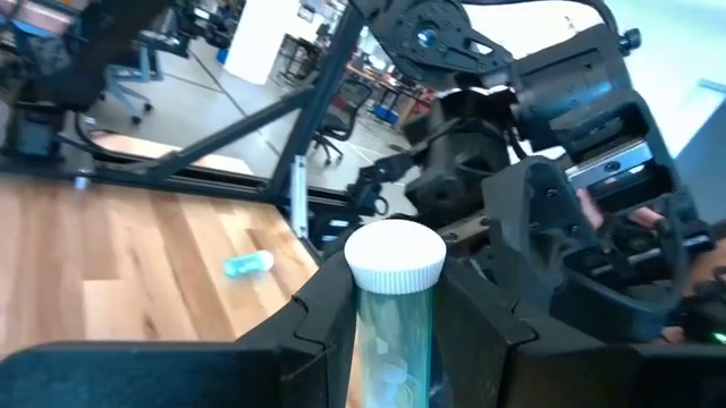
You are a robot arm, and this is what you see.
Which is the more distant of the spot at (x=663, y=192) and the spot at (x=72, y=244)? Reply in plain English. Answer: The more distant is the spot at (x=72, y=244).
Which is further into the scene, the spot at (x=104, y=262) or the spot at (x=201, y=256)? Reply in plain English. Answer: It would be the spot at (x=201, y=256).
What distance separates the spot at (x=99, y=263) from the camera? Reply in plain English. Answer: It's roughly 39.9 centimeters from the lens.
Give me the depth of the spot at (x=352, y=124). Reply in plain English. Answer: It's 417.7 centimeters away.
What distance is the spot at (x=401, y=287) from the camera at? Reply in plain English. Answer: It's about 8.8 centimeters away.
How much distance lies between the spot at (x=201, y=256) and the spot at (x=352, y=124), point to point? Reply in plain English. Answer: I'd say 382.4 centimeters.
